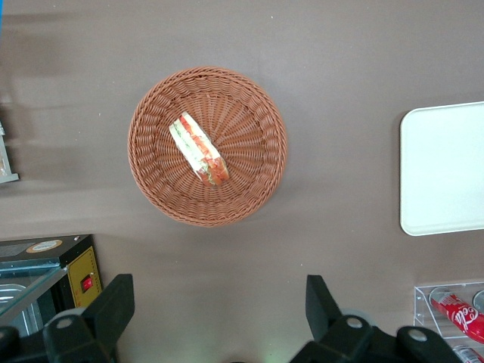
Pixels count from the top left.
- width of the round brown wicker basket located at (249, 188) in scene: 0.291 meters
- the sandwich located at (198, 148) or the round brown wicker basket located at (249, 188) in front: The sandwich
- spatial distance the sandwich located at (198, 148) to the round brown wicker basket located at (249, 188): 0.153 meters
